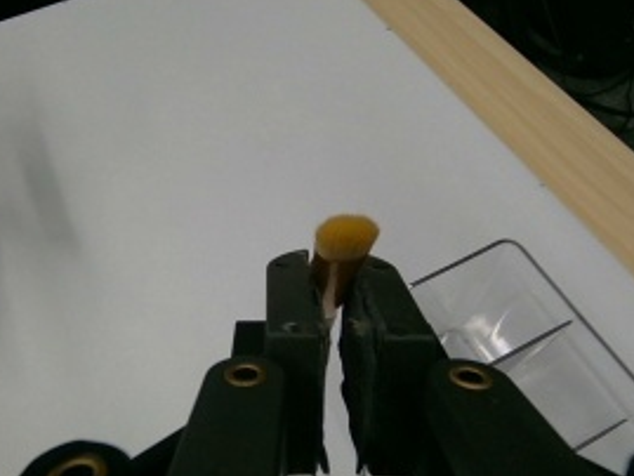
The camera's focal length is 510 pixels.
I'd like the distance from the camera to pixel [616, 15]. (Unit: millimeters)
1246 mm.
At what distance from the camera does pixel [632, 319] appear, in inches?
12.7 in.
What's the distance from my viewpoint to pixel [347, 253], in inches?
3.7 in.
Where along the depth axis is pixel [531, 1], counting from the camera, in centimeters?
131.2 cm.
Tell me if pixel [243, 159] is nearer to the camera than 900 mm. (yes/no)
Yes.
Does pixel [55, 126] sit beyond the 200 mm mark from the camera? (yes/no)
Yes.
